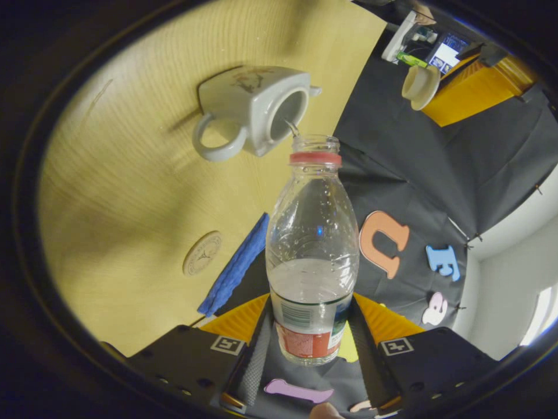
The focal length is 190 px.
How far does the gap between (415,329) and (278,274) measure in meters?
0.088

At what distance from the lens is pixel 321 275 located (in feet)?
0.303

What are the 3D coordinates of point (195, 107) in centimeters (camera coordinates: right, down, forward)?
(-5.9, -7.5, 9.7)

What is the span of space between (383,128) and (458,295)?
1.438 metres

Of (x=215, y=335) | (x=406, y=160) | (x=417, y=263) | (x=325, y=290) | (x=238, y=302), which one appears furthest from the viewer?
(x=406, y=160)

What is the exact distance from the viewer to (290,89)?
0.073 m

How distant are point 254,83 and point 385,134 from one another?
108.7cm

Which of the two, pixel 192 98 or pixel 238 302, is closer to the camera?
pixel 192 98

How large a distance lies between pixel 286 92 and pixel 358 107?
1.023 meters

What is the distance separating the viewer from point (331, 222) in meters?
0.093

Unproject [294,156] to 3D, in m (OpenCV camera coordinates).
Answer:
(0.008, -0.033, 0.101)

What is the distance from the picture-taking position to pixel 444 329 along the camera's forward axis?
0.147ft

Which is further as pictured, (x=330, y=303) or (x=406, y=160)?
(x=406, y=160)

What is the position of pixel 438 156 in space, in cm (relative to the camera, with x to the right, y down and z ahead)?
(87.6, -35.7, 72.3)

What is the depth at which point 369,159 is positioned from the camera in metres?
1.048

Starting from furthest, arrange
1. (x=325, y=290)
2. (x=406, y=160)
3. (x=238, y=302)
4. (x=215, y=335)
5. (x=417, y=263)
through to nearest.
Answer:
(x=406, y=160), (x=417, y=263), (x=238, y=302), (x=325, y=290), (x=215, y=335)

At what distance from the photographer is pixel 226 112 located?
0.078m

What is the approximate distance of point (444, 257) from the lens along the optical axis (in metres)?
0.852

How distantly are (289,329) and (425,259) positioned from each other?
1.135m

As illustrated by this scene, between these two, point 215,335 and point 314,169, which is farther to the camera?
point 314,169

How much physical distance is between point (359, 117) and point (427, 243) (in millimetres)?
976

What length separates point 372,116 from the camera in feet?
2.647

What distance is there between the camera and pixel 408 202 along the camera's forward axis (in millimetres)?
973
